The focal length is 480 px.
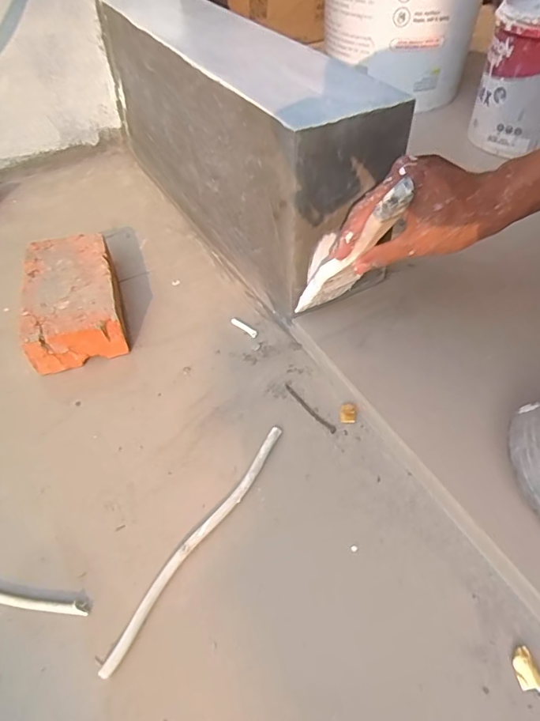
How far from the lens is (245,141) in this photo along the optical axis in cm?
47.5

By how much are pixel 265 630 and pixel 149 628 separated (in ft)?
0.283

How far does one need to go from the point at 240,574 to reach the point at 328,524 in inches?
3.25

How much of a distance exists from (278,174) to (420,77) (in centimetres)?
61.1

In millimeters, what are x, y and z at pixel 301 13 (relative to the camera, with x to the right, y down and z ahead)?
(76, -821, 1145)

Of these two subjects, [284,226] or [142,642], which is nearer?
[142,642]

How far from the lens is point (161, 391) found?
0.511 metres

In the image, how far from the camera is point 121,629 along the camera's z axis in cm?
36.1

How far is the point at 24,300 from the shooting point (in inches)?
21.08

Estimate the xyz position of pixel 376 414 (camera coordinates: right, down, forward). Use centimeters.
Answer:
(10.1, 5.1, 45.8)

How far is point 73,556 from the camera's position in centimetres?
39.8

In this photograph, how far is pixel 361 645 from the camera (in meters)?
0.351

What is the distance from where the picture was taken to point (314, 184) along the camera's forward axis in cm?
43.7

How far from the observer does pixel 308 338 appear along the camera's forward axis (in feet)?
1.728

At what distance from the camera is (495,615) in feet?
1.166

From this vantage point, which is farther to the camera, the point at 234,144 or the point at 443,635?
the point at 234,144

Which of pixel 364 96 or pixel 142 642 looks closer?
pixel 142 642

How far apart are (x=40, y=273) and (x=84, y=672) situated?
1.375ft

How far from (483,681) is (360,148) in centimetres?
43.1

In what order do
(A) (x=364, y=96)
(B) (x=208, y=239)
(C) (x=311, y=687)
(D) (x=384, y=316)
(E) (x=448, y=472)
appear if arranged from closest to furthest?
(C) (x=311, y=687) < (A) (x=364, y=96) < (E) (x=448, y=472) < (D) (x=384, y=316) < (B) (x=208, y=239)

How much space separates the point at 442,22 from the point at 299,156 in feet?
2.034

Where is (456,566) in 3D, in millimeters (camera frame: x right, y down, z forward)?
(147, 162, 381)

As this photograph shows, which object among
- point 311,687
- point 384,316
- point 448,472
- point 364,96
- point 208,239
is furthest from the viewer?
point 208,239
